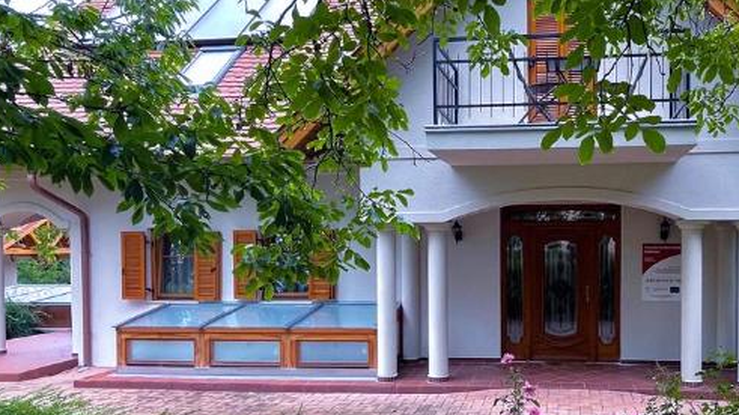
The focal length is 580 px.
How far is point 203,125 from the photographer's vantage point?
3137 millimetres

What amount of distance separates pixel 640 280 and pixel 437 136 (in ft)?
13.9

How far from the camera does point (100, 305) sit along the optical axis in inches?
426

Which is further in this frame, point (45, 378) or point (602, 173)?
point (45, 378)

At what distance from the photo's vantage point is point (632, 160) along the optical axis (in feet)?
22.7

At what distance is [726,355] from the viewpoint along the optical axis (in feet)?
7.68

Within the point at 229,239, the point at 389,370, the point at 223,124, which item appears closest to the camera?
the point at 223,124

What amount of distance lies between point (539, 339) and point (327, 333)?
11.2 feet

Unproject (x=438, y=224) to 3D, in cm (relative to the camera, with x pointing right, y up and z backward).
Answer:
(104, -26, -812)

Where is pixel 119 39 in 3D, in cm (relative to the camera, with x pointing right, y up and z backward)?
(-134, 93, -390)

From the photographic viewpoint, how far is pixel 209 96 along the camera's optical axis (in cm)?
355

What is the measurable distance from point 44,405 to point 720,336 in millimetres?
8343

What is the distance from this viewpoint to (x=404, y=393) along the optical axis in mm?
7753

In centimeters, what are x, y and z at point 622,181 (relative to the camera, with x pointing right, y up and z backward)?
(341, 37, -727)

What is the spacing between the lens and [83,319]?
1072 cm

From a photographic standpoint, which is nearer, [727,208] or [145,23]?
[145,23]

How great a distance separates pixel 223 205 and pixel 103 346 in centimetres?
908

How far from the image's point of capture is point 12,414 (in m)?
4.35

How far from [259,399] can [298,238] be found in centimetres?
542

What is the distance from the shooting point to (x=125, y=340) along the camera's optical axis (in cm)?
951

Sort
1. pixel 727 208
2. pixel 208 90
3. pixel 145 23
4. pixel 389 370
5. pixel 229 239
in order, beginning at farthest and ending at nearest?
1. pixel 229 239
2. pixel 389 370
3. pixel 727 208
4. pixel 145 23
5. pixel 208 90

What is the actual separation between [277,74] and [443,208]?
17.6 ft

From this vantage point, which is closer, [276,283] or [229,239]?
[276,283]
